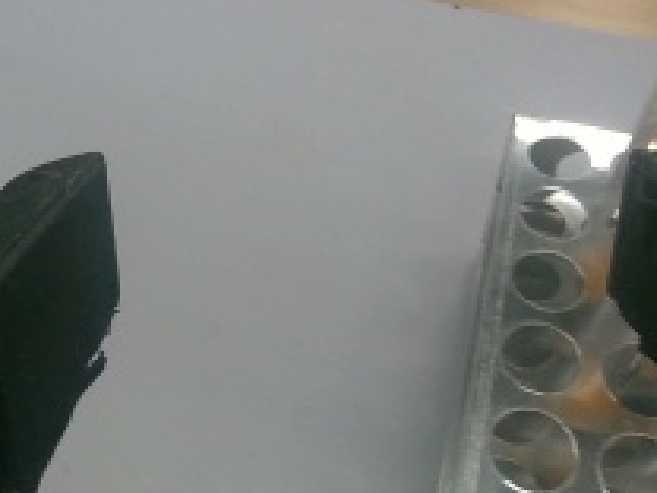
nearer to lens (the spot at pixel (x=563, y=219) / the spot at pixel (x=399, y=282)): the spot at pixel (x=563, y=219)
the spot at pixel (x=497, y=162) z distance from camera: 30.8cm
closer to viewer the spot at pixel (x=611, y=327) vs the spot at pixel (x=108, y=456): the spot at pixel (x=611, y=327)
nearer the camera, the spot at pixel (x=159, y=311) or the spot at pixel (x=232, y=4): the spot at pixel (x=159, y=311)
